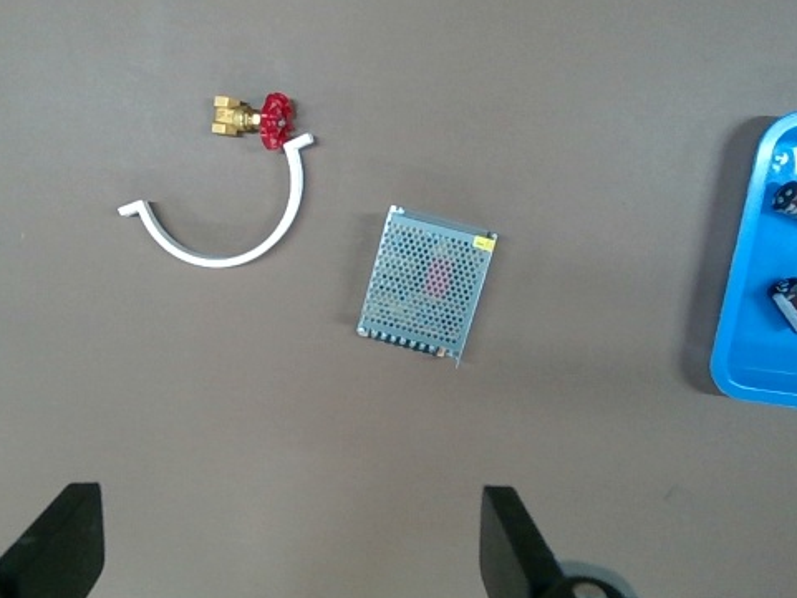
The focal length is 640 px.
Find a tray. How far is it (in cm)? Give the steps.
Pixel: (766, 363)
Edges: (783, 116), (783, 405)
Span in the image = 405 - 116 = 289 px
True span ≈ 26.1 cm
Depth = focal length · true span / span in the image = 640 · 26.1 / 289 = 57.8 cm
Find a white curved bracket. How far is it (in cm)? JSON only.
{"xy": [140, 209], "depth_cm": 62.3}
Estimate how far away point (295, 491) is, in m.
0.671
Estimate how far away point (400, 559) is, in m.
0.675
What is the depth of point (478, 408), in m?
0.642
